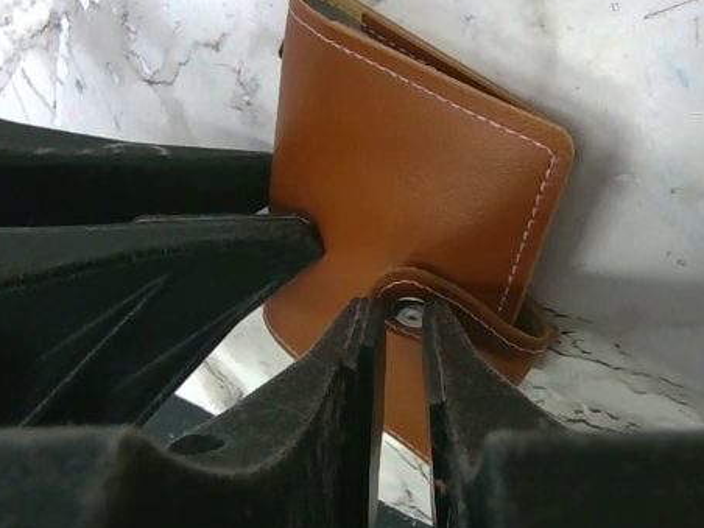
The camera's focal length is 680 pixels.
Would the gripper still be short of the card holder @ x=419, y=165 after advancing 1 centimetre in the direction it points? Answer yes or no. yes
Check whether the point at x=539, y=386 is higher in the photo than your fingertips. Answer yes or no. no
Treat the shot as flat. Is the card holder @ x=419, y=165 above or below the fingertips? above
